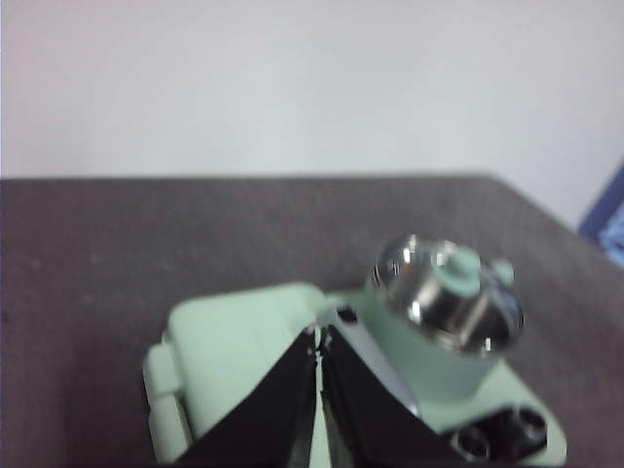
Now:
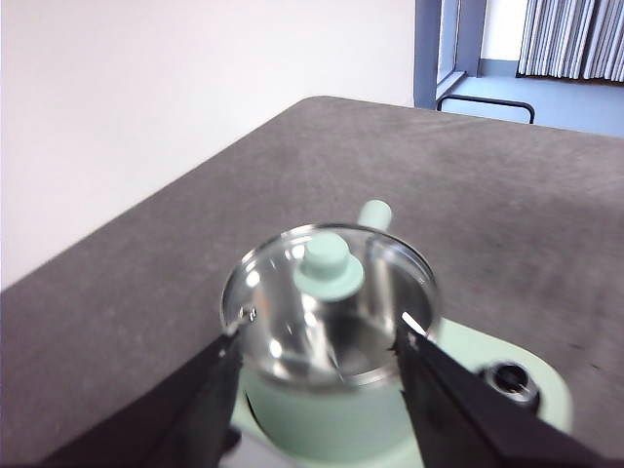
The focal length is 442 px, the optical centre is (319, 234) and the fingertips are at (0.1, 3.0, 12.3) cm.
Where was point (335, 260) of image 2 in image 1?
[467, 270]
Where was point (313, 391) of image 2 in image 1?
[410, 324]
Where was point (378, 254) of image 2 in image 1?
[489, 291]
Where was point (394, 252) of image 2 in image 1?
[500, 297]
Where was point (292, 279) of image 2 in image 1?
[428, 268]
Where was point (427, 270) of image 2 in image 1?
[518, 318]
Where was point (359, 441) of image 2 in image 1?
[423, 376]
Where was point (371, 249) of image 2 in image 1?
[487, 285]
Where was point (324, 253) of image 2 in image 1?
[464, 261]
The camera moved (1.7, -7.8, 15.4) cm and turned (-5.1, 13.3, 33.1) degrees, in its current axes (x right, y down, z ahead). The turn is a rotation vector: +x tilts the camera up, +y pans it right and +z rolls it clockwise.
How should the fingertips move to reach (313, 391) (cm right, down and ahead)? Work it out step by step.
In image 1: (410, 324)
Lens distortion: small
Corrected for the turn = (410, 324) rotated by (5.1, -13.3, -33.1) degrees = (333, 250)
Shift in y = 250 - 391 = -141 px
Pixels from centre = 250 - 234 = 16 px
Depth = (focal length * move down - pixels from centre * move ahead) / shift = (442 * (-7.8) - 16 * 15.4) / (-141) = (-3447.6 - 246.4) / (-141) = -3694 / (-141) = 26.2 cm
Right of the camera = (x - centre x) * depth / focal length = (313 - 319) * 26.2 / 442 = -0.4 cm
Down from the camera = (y - centre y) * depth / focal length = (391 - 234) * 26.2 / 442 = 9.3 cm
From the fingertips = (right, down, depth) - fingertips = (-0.4, 9.3, 26.2) - (0.1, 3.0, 12.3) = (-0.5, 6.3, 13.9) cm
Between the fingers? no
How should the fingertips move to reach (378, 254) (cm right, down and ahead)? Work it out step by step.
In image 1: (489, 291)
Lens distortion: small
Corrected for the turn = (489, 291) rotated by (5.1, -13.3, -33.1) degrees = (377, 183)
Shift in y = 183 - 254 = -71 px
Pixels from centre = 183 - 234 = -51 px
Depth = (focal length * move down - pixels from centre * move ahead) / shift = (442 * (-7.8) - (-51) * 15.4) / (-71) = (-3447.6 - (-785.4)) / (-71) = -2662.2 / (-71) = 37.5 cm
Right of the camera = (x - centre x) * depth / focal length = (378 - 319) * 37.5 / 442 = 5.0 cm
Down from the camera = (y - centre y) * depth / focal length = (254 - 234) * 37.5 / 442 = 1.7 cm
From the fingertips = (right, down, depth) - fingertips = (5.0, 1.7, 37.5) - (0.1, 3.0, 12.3) = (4.9, -1.3, 25.2) cm
Between the fingers? no
